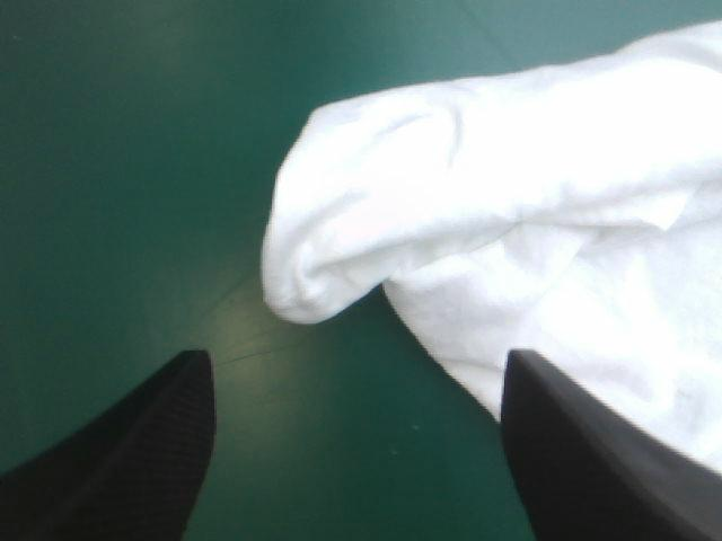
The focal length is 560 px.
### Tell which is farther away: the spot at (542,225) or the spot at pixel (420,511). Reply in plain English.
Probably the spot at pixel (420,511).

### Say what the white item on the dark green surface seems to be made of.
It seems to be made of soft fabric.

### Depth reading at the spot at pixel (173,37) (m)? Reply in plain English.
Depth: 0.225 m.

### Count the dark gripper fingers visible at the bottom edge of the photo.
Two gripper fingers.

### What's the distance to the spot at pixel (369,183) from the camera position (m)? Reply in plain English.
That's 0.167 m.

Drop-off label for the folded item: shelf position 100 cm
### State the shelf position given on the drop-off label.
100 cm

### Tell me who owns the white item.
Can't tell from the photo.

